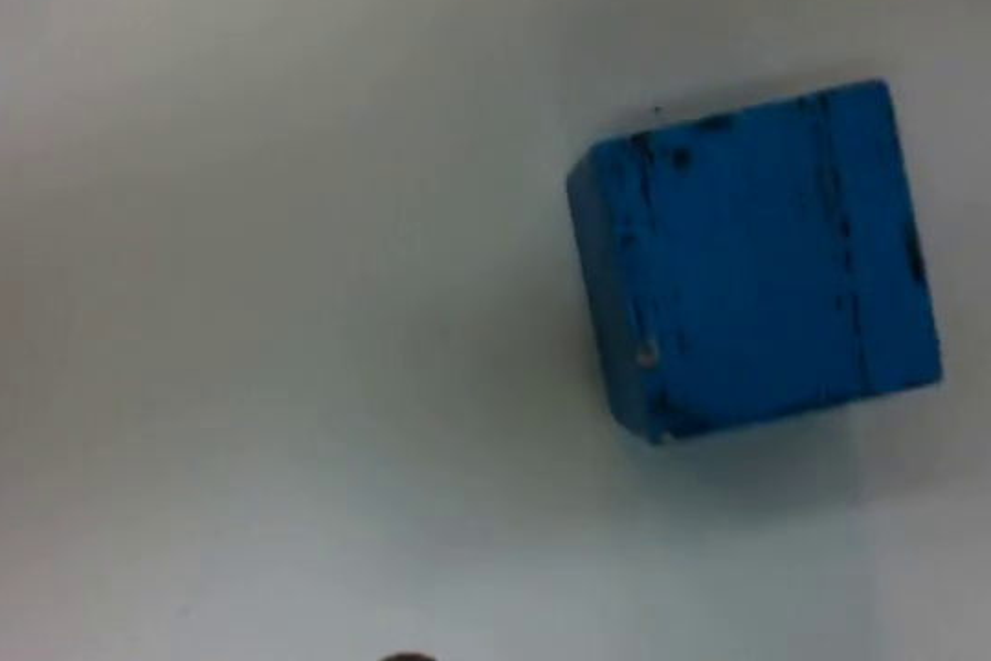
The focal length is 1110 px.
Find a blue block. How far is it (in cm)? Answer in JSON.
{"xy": [753, 256], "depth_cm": 18.7}
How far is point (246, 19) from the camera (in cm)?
22.2
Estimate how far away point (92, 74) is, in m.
0.222
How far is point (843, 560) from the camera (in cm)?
23.4
